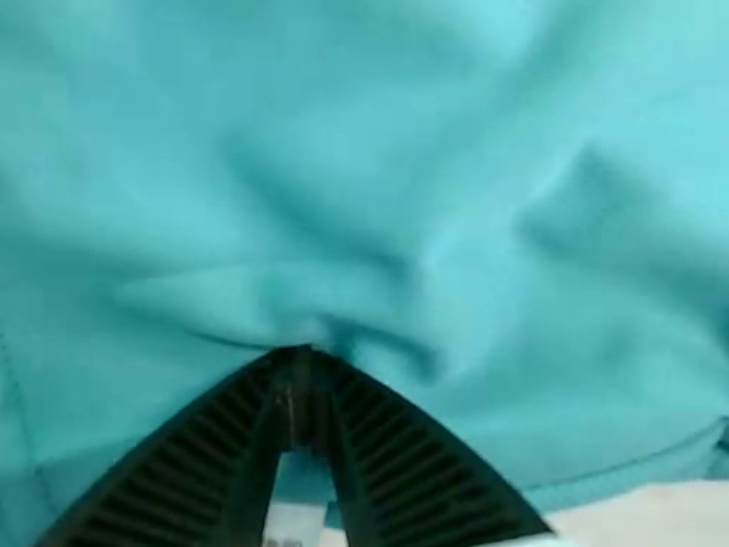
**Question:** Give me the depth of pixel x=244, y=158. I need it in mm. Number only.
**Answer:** 119

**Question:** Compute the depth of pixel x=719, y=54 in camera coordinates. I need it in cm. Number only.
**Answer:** 12.0

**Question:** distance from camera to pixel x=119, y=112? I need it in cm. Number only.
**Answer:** 11.6

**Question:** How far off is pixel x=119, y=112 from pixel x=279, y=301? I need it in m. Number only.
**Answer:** 0.044

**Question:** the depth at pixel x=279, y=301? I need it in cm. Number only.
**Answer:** 12.5

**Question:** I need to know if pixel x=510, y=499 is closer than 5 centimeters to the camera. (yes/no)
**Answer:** No

